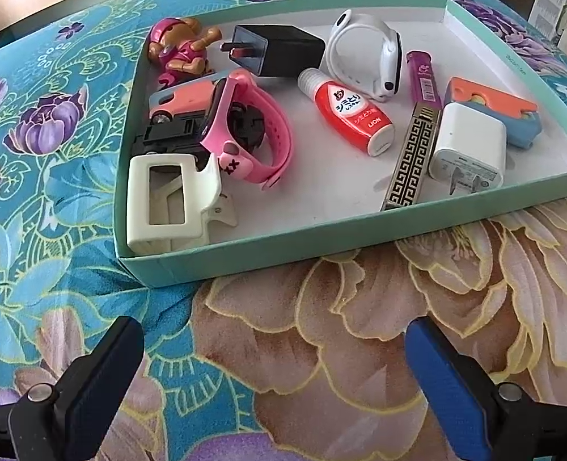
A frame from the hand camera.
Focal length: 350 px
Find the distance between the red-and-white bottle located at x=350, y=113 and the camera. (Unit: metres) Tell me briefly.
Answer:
Roughly 0.187 m from the viewpoint.
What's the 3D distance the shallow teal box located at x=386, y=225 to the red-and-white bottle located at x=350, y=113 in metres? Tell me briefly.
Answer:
Straight line: 0.075 m.
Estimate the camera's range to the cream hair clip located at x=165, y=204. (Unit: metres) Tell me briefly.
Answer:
Close to 0.156 m.
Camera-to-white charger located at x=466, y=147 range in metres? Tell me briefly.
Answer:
Somewhere near 0.161 m.
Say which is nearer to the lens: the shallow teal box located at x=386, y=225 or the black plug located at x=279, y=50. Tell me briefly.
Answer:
the shallow teal box
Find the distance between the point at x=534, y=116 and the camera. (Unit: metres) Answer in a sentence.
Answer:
It's 0.181 m away.
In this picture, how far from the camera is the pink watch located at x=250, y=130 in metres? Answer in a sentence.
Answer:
I'd estimate 0.177 m.
